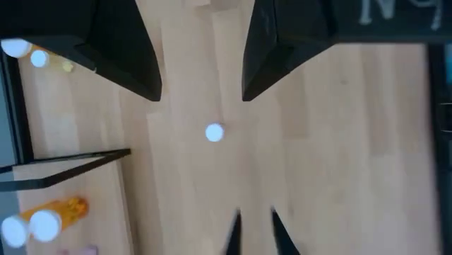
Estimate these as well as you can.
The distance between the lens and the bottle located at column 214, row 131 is 34.0 centimeters.
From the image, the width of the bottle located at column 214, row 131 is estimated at 2.8 centimeters.
